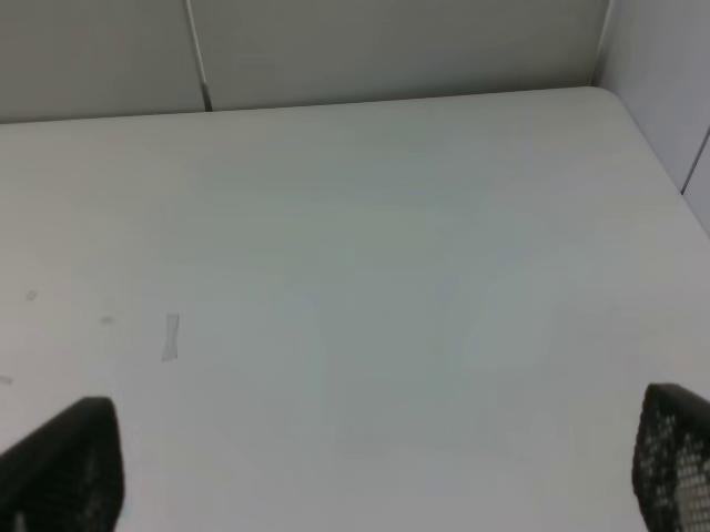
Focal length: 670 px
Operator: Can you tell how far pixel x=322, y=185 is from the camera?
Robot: 59.3 cm
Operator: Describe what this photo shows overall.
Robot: A plain, pale surface fills most of the view, with a few faint grey marks toward its left side. Light grey panels with visible seams stand along the back and right edges. Dark, textured shapes intrude at the lower left and lower right.
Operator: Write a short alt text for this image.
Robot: An empty white tabletop bordered by grey panels, seen from a gripper-mounted camera.
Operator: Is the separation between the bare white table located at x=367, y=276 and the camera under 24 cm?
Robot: no
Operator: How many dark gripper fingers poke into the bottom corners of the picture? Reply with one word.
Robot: Two
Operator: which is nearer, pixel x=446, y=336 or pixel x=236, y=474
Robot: pixel x=236, y=474
